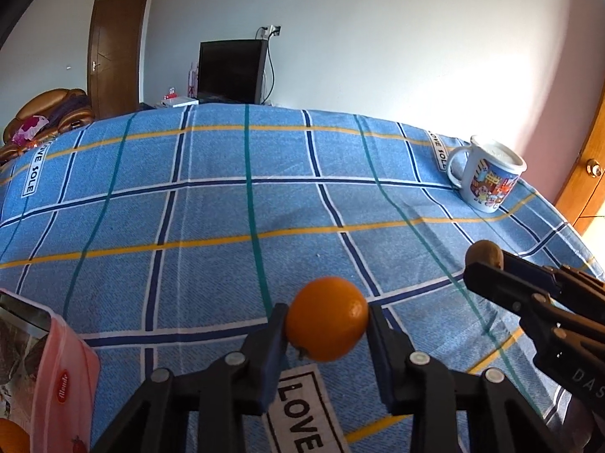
Q1. Does the television or the orange at pixel <326, 321> sit farther from the camera?
A1. television

Q2. The orange at pixel <326, 321>: how wide? (in centimeters) Digits only.
A2. 3

